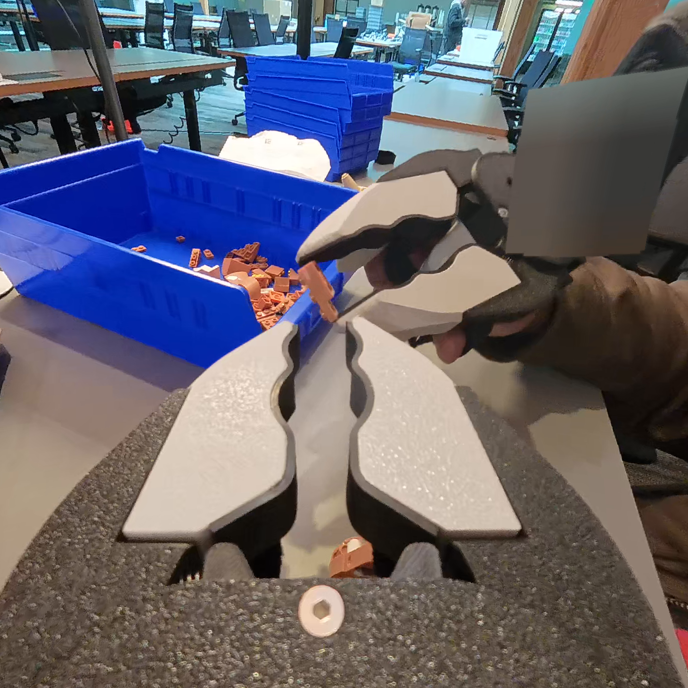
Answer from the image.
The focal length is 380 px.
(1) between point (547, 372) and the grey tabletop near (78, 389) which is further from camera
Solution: Point (547, 372) is the farther one.
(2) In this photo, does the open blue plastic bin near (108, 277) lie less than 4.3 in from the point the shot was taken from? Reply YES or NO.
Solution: NO
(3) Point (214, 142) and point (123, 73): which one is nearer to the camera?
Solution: Point (123, 73) sits closer.
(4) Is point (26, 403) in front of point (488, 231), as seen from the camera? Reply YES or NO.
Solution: NO
